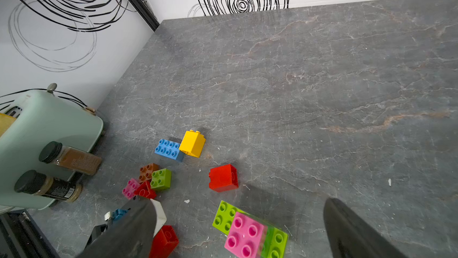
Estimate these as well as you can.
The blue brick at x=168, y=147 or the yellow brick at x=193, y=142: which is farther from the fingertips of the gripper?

blue brick

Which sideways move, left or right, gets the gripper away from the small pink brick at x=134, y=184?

right

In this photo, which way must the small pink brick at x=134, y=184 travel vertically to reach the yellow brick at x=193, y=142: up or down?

up

